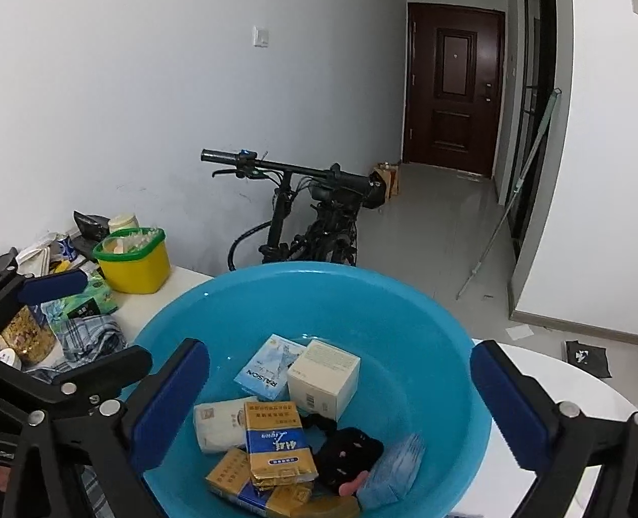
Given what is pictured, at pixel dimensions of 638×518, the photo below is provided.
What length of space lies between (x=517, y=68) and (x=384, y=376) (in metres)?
3.081

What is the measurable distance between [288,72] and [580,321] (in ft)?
6.481

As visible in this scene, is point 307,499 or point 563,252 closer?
point 307,499

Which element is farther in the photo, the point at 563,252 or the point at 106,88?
the point at 563,252

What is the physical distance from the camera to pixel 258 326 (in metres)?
0.394

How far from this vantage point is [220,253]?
1231 millimetres

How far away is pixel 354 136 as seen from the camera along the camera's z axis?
2.270m

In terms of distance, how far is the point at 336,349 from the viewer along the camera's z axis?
32.3cm

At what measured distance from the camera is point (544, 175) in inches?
46.52

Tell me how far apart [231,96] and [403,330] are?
1077 mm

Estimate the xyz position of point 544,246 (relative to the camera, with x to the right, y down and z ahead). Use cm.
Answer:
(102.1, -5.4, 114.8)

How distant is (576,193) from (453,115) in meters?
2.844

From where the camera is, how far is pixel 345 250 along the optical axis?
163.0 centimetres

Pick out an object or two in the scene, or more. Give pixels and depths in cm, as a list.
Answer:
- blue mask pack (394,470): 21.4 cm
- tissue pack (217,425): 27.6 cm
- amber case (323,512): 17.9 cm

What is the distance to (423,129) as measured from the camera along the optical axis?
358.9 centimetres

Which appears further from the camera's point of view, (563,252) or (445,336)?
(563,252)

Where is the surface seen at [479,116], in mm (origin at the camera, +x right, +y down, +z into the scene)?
(1942, -1747, 3156)

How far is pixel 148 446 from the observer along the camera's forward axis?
2.55 inches
